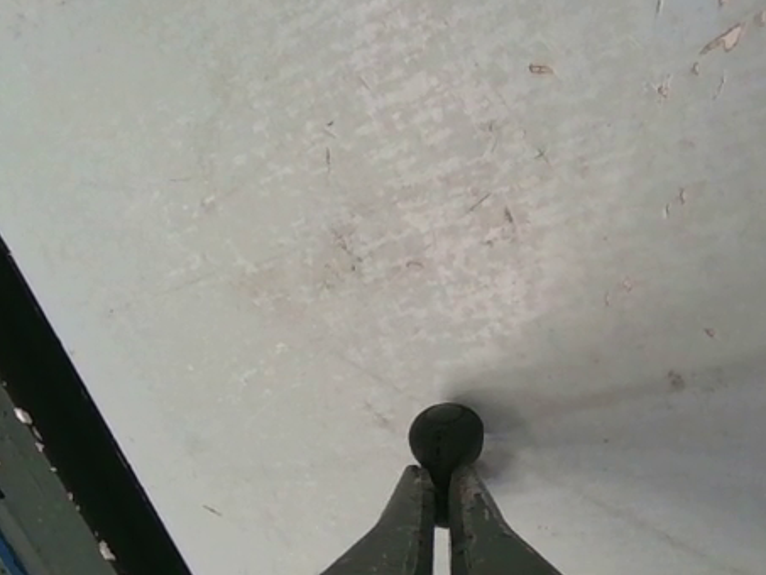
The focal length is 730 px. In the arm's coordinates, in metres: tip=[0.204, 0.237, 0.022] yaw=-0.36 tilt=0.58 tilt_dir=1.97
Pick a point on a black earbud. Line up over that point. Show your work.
Black earbud: at (447, 435)
Going straight down, the gripper lands at: (474, 441)
Offset right in the image: about -0.001 m
Offset up in the image: about 0.006 m
Image right, in the arm's axes = (cos(yaw), sin(yaw)) = (cos(-0.36), sin(-0.36)) = (0.936, -0.352)
Image up, in the arm's axes = (-sin(yaw), cos(yaw)) = (0.352, 0.936)
Move = offset right * image right + offset up * image up = -0.001 * (0.936, -0.352) + 0.006 * (0.352, 0.936) = (0.001, 0.006) m
Target = tip + move = (0.204, 0.237) + (0.001, 0.006) = (0.205, 0.243) m
Distance to move = sqrt(0.001^2 + 0.006^2) = 0.006 m
Already lined up (within 0.02 m)? 0.006 < 0.02, so yes
